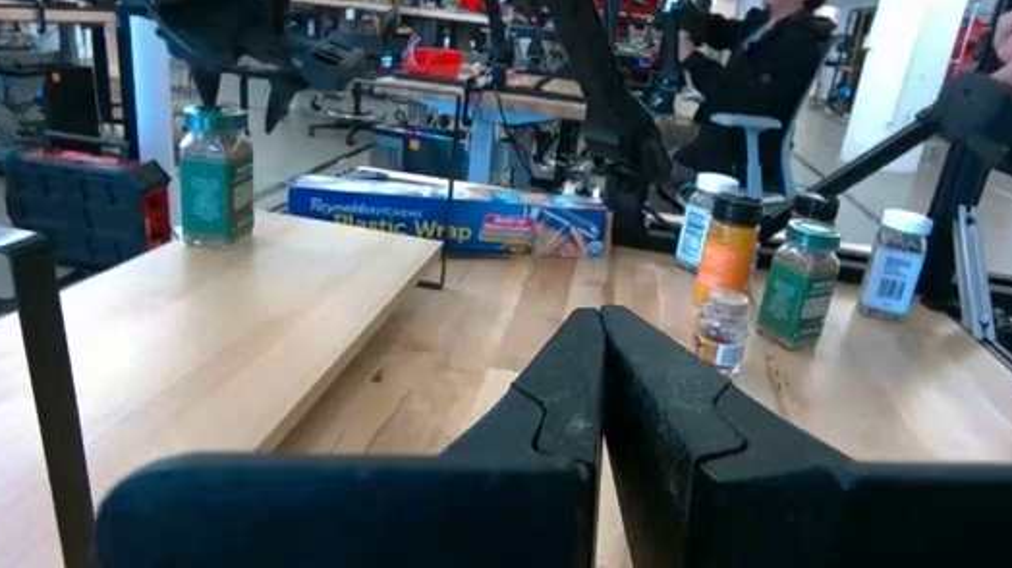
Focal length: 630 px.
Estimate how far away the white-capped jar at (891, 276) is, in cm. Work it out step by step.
Physical size ≈ 11.0 cm
Edge pixels: (881, 315), (909, 210)
Size in pixels = √((909 - 881)² + (315 - 210)²) = 109 px
Distance = focal length · physical size / size in pixels = 630 · 11.0 / 109 = 63.6 cm
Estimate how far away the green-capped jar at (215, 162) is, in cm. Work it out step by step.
Physical size ≈ 10.6 cm
Edge pixels: (214, 108), (218, 245)
Size in pixels = √((218 - 214)² + (245 - 108)²) = 137 px
Distance = focal length · physical size / size in pixels = 630 · 10.6 / 137 = 48.7 cm
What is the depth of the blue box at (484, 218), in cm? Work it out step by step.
Physical size ≈ 34.4 cm
Edge pixels: (288, 193), (608, 235)
Size in pixels = √((608 - 288)² + (235 - 193)²) = 323 px
Distance = focal length · physical size / size in pixels = 630 · 34.4 / 323 = 67.1 cm
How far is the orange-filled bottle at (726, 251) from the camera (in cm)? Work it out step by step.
Physical size ≈ 4.7 cm
Edge pixels: (705, 247), (754, 258)
Size in pixels = √((754 - 705)² + (258 - 247)²) = 50 px
Distance = focal length · physical size / size in pixels = 630 · 4.7 / 50 = 59.2 cm
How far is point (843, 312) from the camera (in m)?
0.641
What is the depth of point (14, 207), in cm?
224.0
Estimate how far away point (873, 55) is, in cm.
364.9
